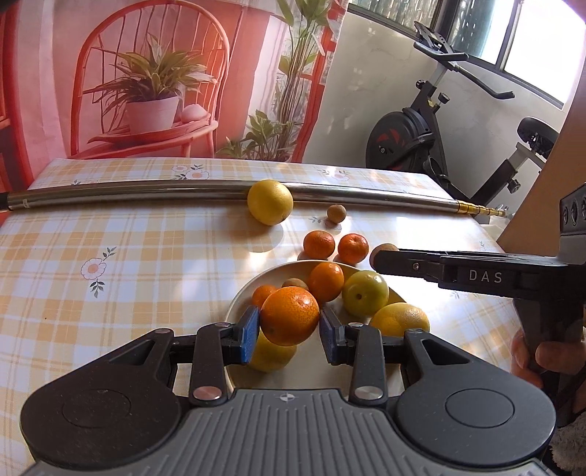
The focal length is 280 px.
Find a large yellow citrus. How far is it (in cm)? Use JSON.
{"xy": [270, 201], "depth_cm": 32.6}
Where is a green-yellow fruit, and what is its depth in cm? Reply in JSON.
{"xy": [365, 293], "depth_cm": 25.1}
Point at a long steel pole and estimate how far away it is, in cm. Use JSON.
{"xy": [128, 190], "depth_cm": 31.9}
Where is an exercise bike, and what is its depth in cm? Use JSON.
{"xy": [421, 132], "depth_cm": 108.6}
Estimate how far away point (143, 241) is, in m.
0.290
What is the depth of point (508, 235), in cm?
49.4
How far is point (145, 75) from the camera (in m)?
0.459
